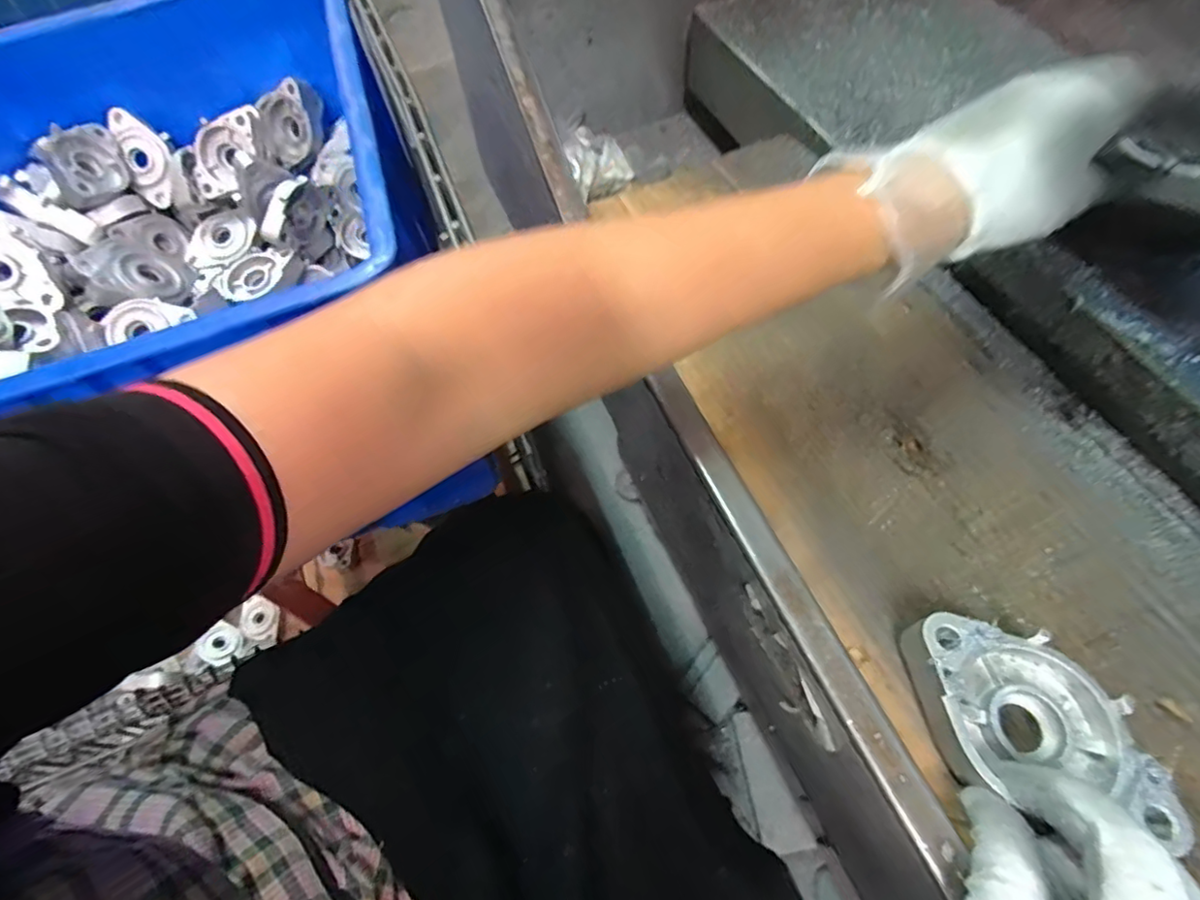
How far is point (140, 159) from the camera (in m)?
0.638
